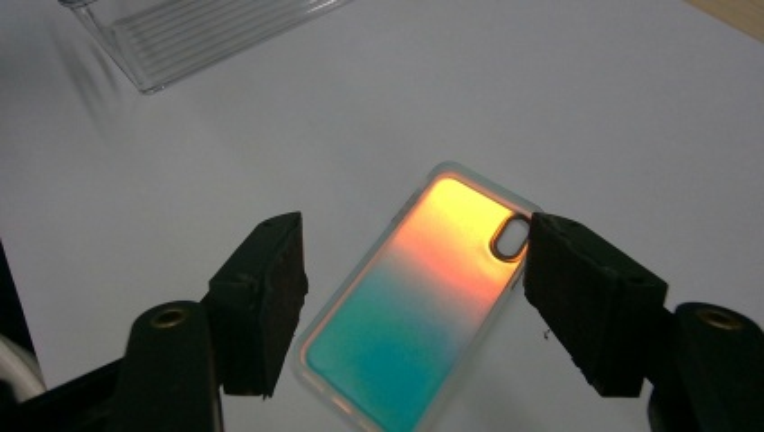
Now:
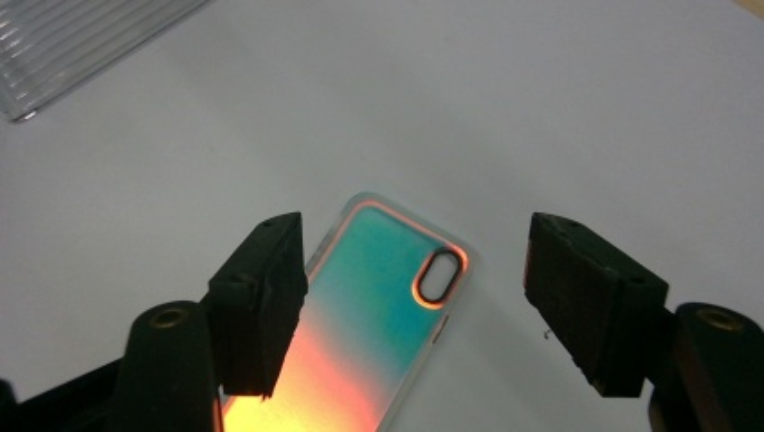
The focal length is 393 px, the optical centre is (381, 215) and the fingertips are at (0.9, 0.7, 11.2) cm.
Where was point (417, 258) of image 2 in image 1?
[491, 223]
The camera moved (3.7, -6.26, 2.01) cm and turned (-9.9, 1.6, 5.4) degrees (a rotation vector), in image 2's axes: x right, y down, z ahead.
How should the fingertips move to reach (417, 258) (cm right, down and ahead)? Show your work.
Same point in image 1: (491, 223)
Lens distortion: small
Corrected for the turn = (491, 223) rotated by (9.9, -1.6, -5.4) degrees = (478, 145)
Shift in y = 145 - 258 = -113 px
Pixels from centre = 145 - 215 = -70 px
Depth = (focal length * move down - pixels from centre * move ahead) / shift = (393 * (-6.26) - (-70) * 2.01) / (-113) = (-2460.18 - (-140.7)) / (-113) = -2319.48 / (-113) = 20.5 cm
Right of the camera = (x - centre x) * depth / focal length = (417 - 381) * 20.5 / 393 = 1.9 cm
Down from the camera = (y - centre y) * depth / focal length = (258 - 215) * 20.5 / 393 = 2.2 cm
Offset = (right, down, depth) - fingertips = (1.9, 2.2, 20.5) - (0.9, 0.7, 11.2) = (1.0, 1.5, 9.3) cm
Would the fingertips close on that exact spot? no
